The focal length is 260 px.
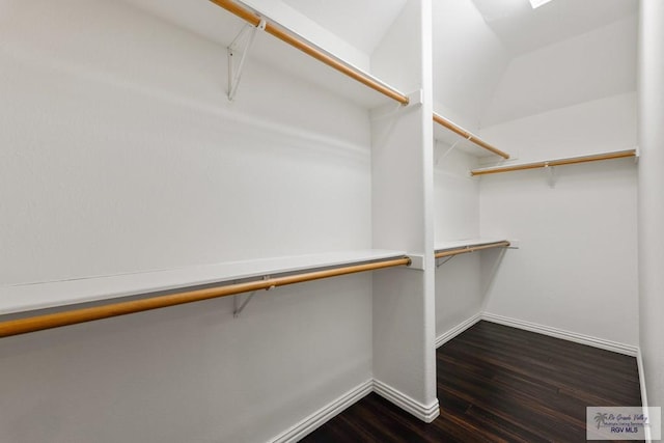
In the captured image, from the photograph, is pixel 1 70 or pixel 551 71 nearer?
pixel 1 70

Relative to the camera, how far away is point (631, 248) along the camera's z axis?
6.88 ft

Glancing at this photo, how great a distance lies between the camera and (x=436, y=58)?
1.89 meters

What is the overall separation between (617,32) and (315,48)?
2426 mm

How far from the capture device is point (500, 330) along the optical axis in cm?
256

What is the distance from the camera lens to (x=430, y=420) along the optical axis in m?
1.40

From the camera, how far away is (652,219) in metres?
1.21

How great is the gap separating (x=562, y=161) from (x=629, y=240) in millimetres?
802

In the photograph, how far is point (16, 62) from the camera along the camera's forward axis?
732 millimetres

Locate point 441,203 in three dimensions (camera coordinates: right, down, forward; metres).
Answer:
(0.98, -0.16, 2.35)

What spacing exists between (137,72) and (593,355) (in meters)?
3.38

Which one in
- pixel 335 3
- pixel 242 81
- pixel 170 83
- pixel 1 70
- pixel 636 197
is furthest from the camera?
pixel 636 197

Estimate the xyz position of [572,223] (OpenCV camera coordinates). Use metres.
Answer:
(2.14, 0.02, 2.34)

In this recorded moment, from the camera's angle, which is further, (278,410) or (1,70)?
(278,410)

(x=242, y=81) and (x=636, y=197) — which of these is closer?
(x=242, y=81)

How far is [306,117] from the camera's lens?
1.37 meters

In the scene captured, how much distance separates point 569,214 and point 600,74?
115cm

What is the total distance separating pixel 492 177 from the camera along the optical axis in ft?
9.16

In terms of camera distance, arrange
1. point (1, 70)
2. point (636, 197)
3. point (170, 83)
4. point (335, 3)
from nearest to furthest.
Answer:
point (1, 70) < point (170, 83) < point (335, 3) < point (636, 197)

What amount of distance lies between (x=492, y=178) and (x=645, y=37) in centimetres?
151

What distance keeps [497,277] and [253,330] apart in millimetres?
2626

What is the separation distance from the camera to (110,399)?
2.79 feet

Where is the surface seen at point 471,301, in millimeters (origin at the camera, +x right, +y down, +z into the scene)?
(1440, 824, 2705)
